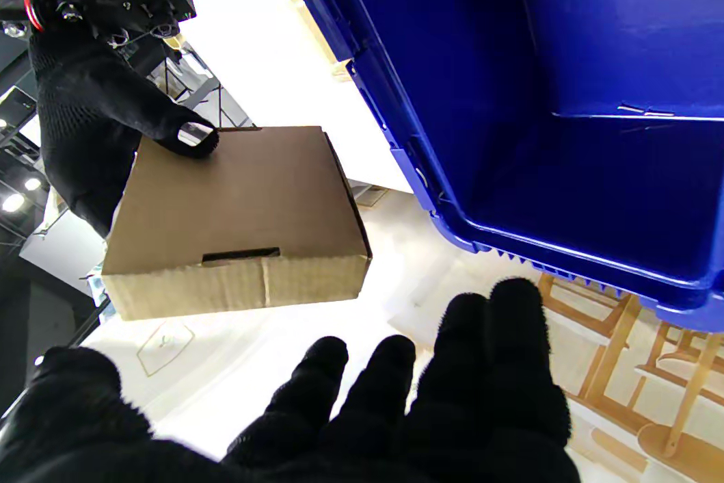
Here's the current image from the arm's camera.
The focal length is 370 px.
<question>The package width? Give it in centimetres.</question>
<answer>about 10 cm</answer>
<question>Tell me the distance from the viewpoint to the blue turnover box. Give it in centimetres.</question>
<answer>about 31 cm</answer>
